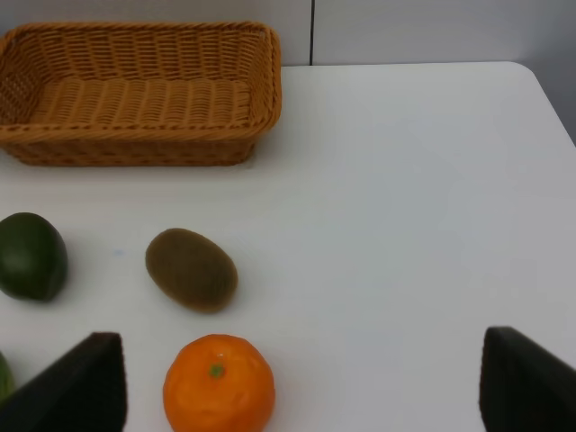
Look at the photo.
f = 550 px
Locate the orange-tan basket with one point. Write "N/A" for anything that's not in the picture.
x=135, y=99
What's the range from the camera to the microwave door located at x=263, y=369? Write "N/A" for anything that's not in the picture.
N/A
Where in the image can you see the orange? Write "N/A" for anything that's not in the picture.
x=220, y=385
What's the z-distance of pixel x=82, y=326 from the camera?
approx. 424 mm
